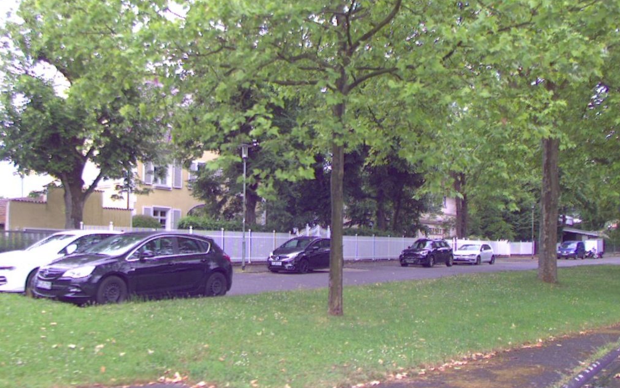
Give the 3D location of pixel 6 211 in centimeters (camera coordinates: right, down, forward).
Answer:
(-1282, 67, 2483)

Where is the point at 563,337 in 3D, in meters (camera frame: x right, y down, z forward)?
(4.22, 2.32, 10.47)

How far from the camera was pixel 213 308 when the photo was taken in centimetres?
1049

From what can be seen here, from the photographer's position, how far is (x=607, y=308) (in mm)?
13677

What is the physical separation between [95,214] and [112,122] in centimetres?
886

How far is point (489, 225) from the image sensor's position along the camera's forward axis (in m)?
65.8

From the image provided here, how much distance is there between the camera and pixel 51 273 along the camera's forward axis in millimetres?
10922

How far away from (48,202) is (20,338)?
20.5 meters

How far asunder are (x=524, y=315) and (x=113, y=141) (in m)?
17.0

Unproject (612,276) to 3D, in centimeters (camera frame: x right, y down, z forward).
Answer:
(1225, 331, 2590)

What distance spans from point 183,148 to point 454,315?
23.0 m

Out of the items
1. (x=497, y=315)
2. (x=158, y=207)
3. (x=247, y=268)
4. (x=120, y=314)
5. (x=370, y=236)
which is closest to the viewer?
(x=120, y=314)

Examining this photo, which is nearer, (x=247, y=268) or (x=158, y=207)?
(x=247, y=268)

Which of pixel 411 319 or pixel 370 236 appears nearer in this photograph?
pixel 411 319

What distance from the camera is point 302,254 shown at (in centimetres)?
2478

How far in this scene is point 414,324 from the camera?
33.3ft

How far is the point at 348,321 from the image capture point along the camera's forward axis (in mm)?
10036

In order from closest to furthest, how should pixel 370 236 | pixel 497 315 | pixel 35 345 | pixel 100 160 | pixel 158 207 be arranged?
pixel 35 345 → pixel 497 315 → pixel 100 160 → pixel 158 207 → pixel 370 236

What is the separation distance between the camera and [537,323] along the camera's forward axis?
36.9 feet

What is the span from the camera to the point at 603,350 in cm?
904

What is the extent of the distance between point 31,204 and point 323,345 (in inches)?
842

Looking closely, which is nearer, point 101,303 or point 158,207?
point 101,303

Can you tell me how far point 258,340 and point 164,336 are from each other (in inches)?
52.0
